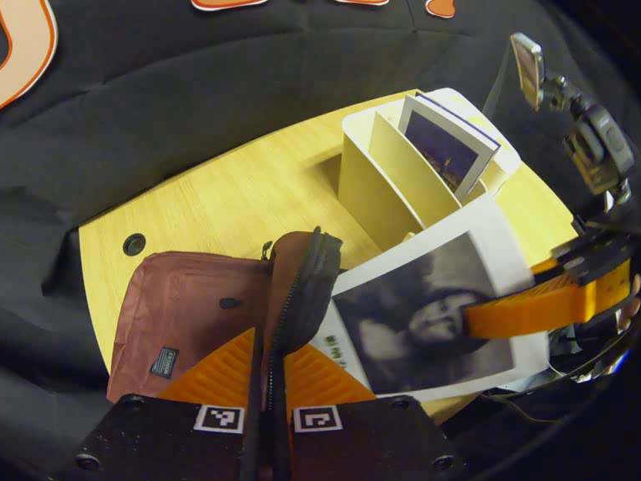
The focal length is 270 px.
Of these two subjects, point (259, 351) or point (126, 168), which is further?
point (126, 168)

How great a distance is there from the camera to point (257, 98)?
17.43 inches

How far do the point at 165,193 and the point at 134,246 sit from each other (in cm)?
15.3

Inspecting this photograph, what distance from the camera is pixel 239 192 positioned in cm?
52.5

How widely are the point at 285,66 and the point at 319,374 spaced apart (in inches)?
20.46

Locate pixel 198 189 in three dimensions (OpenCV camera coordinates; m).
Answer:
(-0.257, -0.124, 0.521)

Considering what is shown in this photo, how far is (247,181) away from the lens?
541mm

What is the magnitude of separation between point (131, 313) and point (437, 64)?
1045mm

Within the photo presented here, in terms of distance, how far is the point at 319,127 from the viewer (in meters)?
0.640

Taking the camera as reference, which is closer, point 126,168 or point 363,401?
point 363,401

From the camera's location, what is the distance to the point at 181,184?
1.715ft

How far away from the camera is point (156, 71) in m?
0.259

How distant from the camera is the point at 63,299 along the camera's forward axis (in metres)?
0.362

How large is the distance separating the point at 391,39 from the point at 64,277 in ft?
3.218

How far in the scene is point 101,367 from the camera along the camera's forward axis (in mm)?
367

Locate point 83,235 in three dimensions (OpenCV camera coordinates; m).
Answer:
(-0.537, -0.005, 0.440)

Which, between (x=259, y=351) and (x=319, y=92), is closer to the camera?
(x=259, y=351)
